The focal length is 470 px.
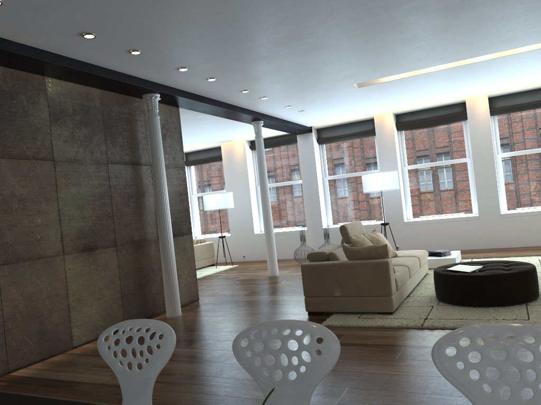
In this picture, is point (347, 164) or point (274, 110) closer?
point (274, 110)

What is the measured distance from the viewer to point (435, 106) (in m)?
9.67

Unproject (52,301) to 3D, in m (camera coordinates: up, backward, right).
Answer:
(-1.01, -4.78, -2.22)

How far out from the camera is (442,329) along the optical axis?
14.0ft

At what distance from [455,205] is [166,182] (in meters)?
6.37

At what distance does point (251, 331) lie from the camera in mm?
1789

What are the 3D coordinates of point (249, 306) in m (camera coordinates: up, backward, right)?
(-1.37, -6.17, -0.28)

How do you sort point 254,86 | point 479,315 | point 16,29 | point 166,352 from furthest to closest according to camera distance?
point 254,86, point 479,315, point 16,29, point 166,352

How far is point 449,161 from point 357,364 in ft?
23.7

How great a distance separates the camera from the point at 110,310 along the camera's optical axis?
5.44 m

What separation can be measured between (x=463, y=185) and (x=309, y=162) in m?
3.33

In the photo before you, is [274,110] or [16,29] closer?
[16,29]

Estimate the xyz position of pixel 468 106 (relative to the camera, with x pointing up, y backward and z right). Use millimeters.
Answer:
(1898, -9272, 3915)

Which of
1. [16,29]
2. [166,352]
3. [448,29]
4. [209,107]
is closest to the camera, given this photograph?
[166,352]

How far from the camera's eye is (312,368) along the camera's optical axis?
5.35ft

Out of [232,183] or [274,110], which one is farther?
[232,183]

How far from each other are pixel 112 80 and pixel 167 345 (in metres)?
4.18

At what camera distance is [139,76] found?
18.3 feet

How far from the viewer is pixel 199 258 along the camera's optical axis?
10.9 meters

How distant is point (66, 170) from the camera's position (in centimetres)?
509

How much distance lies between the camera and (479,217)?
9247mm

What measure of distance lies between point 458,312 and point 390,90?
4.30 metres

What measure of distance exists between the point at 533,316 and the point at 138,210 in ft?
14.9
